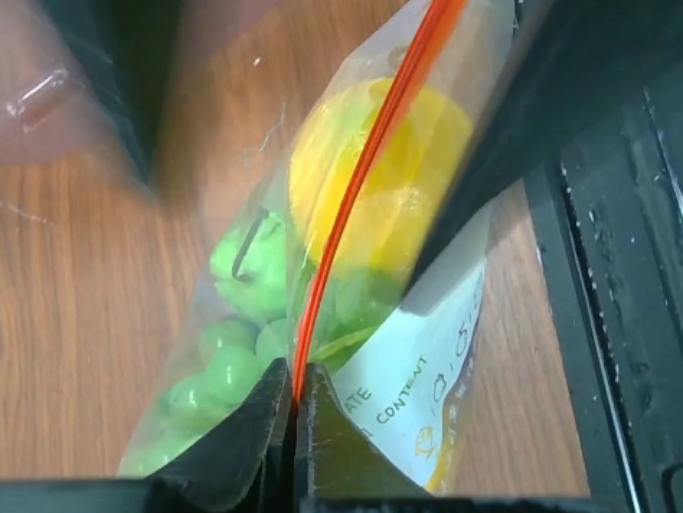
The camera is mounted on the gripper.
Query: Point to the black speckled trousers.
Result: The camera can't see the black speckled trousers from here.
Query: How far off is the spot at pixel (x=136, y=303) from whoever took this picture? Tell me briefly.
Result: The camera is 36.3 cm from the spot at pixel (x=136, y=303).
Query: Point to the zip-top bag, then give the depth in cm.
Result: (x=431, y=365), 16.0 cm
